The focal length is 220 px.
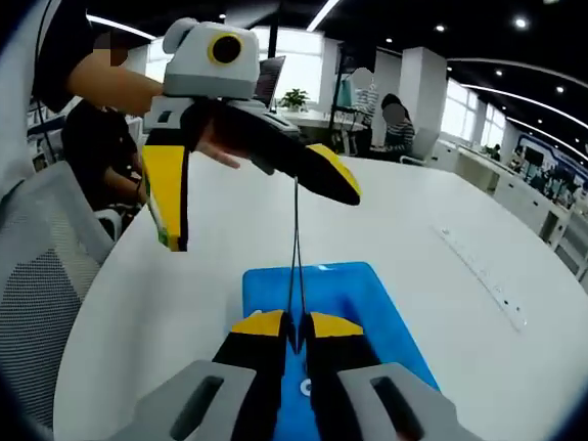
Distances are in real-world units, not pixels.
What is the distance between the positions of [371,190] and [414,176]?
30.7 cm

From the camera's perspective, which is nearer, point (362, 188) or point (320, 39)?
point (362, 188)

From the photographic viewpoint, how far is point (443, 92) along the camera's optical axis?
117.85 inches

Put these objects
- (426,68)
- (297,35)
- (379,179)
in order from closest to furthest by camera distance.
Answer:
(379,179) → (426,68) → (297,35)

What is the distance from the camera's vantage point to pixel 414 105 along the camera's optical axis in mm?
3185

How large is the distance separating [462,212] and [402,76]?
447.1 cm

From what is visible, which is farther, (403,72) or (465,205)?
(403,72)

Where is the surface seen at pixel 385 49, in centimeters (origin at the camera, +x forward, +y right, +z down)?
(328.6, 196.3, -371.0)

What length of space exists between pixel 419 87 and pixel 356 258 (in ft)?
14.159

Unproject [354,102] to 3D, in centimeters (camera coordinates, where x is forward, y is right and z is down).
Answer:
(162.4, 52.0, -102.0)

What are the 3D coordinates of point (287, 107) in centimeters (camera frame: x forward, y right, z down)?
(284.9, -9.6, -163.9)

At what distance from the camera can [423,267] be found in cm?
27.6

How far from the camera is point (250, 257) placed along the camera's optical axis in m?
0.271

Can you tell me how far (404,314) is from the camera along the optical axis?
0.679 ft

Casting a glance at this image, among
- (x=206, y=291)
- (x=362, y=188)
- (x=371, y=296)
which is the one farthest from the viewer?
(x=362, y=188)

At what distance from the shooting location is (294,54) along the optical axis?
3.315 m

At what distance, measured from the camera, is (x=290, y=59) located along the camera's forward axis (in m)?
3.370

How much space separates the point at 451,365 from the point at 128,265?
0.402 meters

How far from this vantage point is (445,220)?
413mm

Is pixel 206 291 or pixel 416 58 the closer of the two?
pixel 206 291

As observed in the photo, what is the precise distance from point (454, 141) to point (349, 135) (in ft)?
12.346

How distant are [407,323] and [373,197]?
32.5 cm

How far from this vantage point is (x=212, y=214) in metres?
0.349
